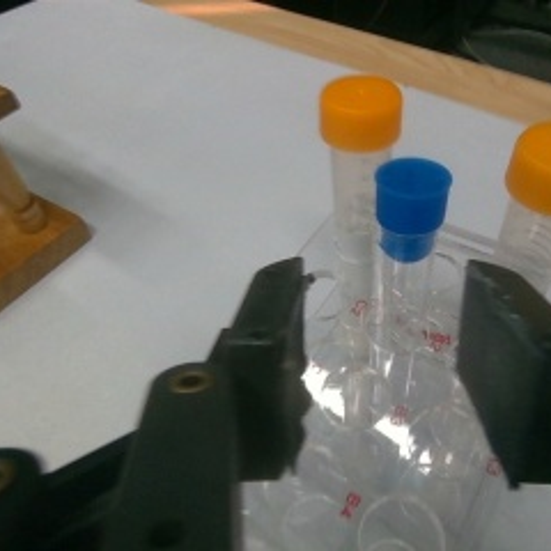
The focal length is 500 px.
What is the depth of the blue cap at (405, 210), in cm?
10.4
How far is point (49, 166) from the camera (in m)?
0.31
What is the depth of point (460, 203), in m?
0.27
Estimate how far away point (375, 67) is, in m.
0.42
